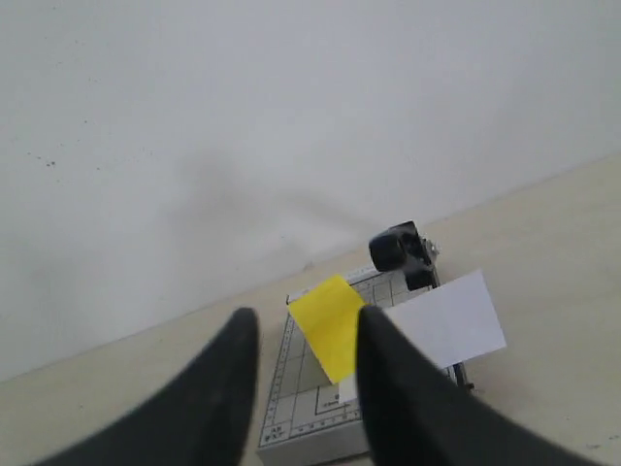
1. What's the range from the camera to the point @ column 397, row 249? In inches, please. Tell me briefly.
The depth is 10.3 in.
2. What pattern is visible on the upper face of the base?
A grid of thin dark lines
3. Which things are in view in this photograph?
The view contains a gray base, a yellow square, a white flat piece, a black object, two blurred gripper fingers, a beige surface and a pale wall.
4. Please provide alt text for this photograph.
A tilted view past blurred gripper fingers shows a gray base on a beige surface, with flat yellow and white pieces and a black object on it.
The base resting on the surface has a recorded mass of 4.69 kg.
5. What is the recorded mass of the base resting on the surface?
4.69 kg
6. depth from camera for the yellow paper @ column 330, row 324
In inches, please. Tell me briefly.
Its depth is about 16.5 in.
